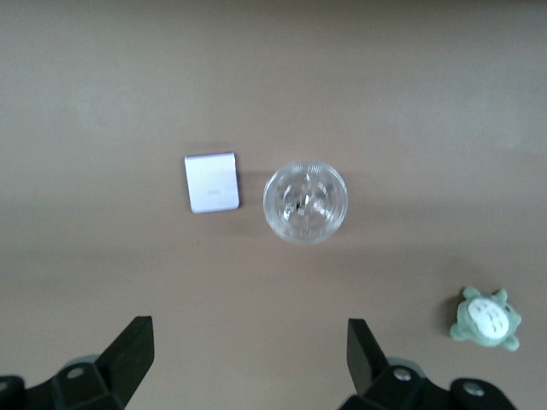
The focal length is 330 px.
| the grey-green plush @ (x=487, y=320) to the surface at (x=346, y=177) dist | 31.5cm |
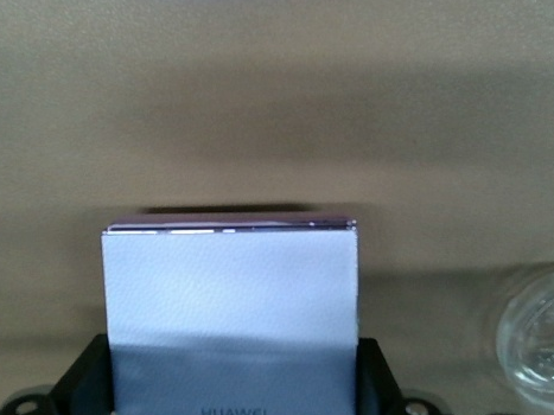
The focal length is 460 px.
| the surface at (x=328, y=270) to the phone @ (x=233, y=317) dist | 3.0cm |
